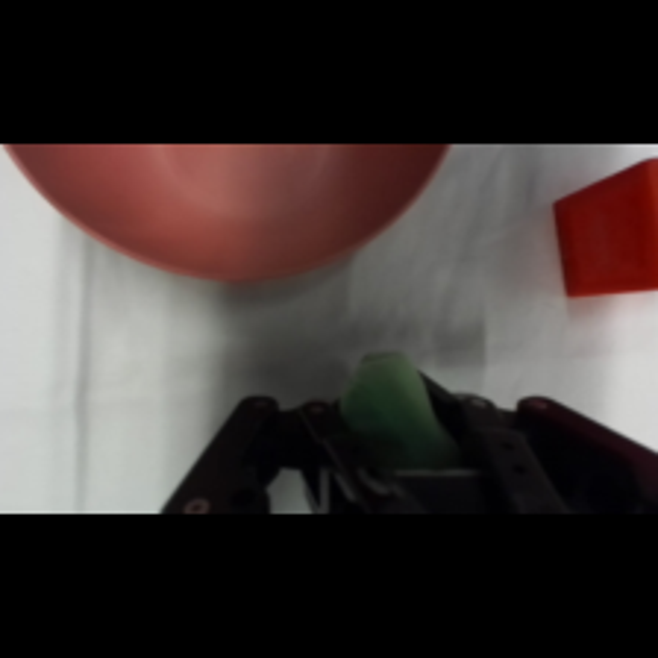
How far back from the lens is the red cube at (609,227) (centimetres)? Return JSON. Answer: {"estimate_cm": 16.7}
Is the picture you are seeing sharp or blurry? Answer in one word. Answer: Blurry
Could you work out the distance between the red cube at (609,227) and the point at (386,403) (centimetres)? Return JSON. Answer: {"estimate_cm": 14.4}
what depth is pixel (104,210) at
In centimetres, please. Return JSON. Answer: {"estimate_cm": 13.9}
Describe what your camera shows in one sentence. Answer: Black gripper fingers are around a green object above a white surface, with a pinkish-red bowl and a red block nearby.
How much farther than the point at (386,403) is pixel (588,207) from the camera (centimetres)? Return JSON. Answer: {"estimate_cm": 6.0}
